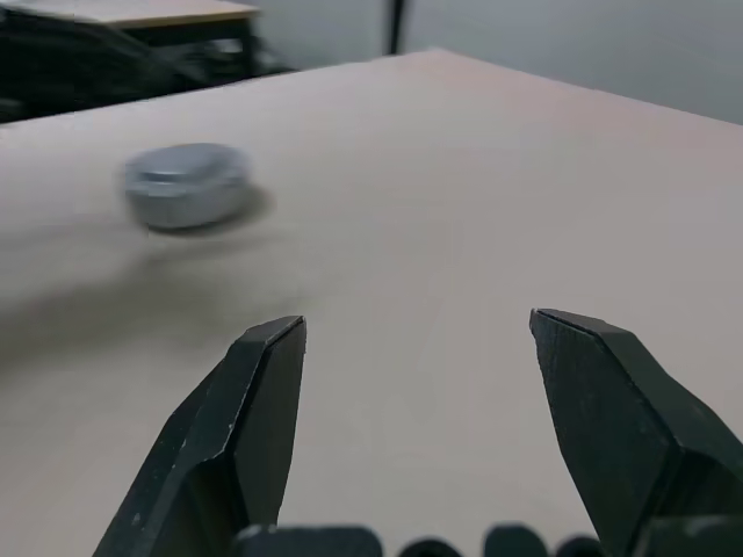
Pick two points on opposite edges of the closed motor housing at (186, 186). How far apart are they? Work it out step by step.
Actual span ≈ 8.6 cm
Endpoints: (125, 196), (249, 176)
Apparent span = √((249 − 125)² + (196 − 176)²) = 126 px
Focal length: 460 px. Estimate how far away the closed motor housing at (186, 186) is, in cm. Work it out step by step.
Distance = focal length × actual span ÷ apparent span = 460 × 8.6 ÷ 126 = 31.4 cm
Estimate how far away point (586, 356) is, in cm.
7.9
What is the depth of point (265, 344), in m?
0.078
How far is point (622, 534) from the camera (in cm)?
6.7
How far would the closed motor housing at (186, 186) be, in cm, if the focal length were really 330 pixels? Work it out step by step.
Distance = focal length × actual span ÷ apparent span = 330 × 8.6 ÷ 126 = 22.5 cm
